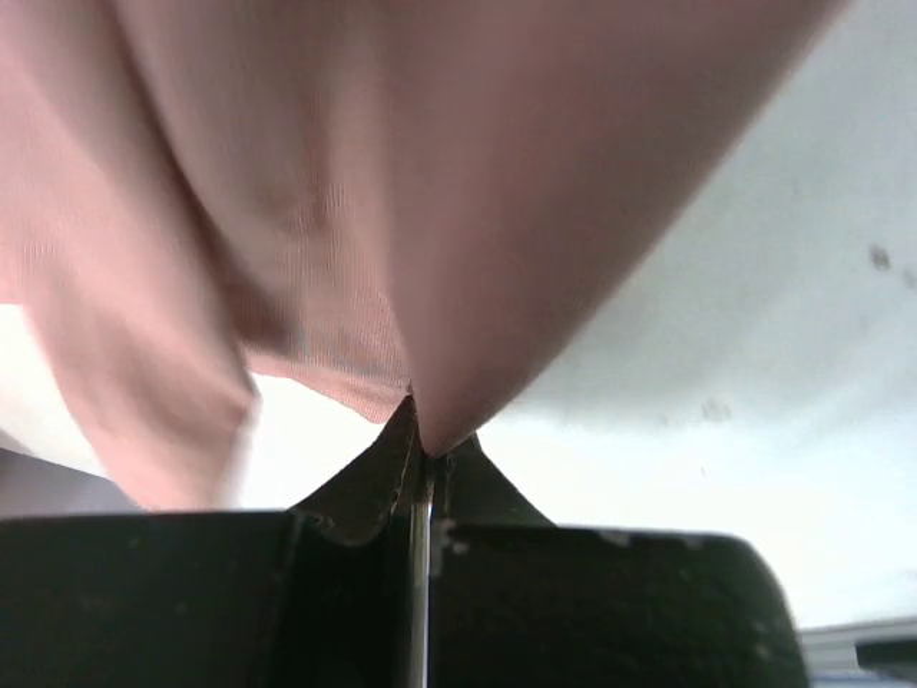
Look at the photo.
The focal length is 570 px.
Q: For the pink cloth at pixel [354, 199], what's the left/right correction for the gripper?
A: Left 13 millimeters
